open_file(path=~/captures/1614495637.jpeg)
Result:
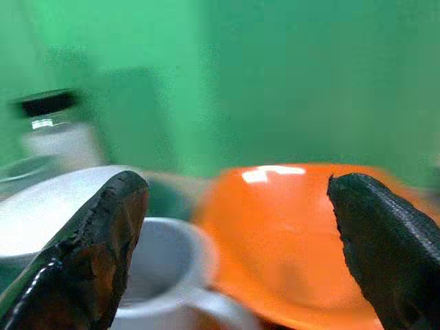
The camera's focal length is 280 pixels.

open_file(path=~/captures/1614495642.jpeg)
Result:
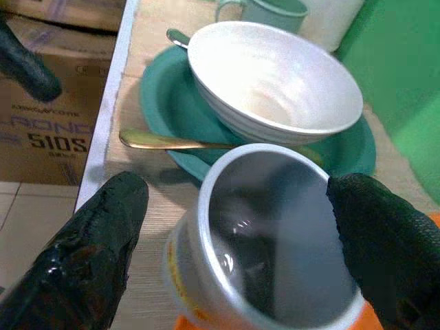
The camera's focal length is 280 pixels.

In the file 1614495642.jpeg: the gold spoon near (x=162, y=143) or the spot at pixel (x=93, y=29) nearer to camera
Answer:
The gold spoon near (x=162, y=143).
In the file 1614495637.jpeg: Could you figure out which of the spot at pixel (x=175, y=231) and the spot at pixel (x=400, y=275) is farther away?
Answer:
The spot at pixel (x=175, y=231).
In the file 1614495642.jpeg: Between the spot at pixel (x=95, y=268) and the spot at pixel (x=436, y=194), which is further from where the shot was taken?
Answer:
The spot at pixel (x=436, y=194).
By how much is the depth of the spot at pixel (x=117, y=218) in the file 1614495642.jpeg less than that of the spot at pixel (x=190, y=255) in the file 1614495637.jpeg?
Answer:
0.090 meters.
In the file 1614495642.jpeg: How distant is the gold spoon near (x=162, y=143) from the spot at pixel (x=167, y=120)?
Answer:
0.041 meters.
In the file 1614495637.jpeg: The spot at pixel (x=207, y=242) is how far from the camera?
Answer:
0.171 meters.
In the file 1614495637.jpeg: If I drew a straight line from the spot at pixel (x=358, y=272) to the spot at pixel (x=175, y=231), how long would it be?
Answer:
0.118 meters.
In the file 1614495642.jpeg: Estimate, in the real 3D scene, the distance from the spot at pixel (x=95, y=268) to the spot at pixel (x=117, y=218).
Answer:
0.015 meters.
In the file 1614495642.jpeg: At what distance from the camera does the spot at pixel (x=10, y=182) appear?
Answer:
0.837 meters.
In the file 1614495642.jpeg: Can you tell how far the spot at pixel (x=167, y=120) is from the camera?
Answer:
0.230 meters.
